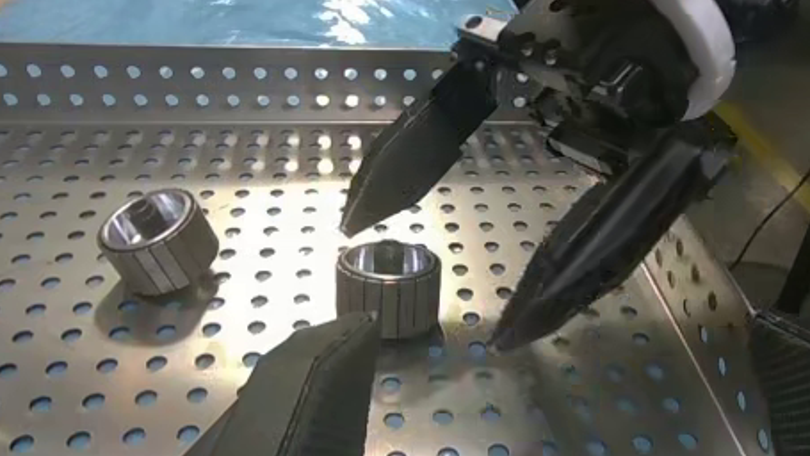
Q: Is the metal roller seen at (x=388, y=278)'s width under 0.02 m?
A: No.
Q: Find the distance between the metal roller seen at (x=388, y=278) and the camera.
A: Looks like 22.1 cm.
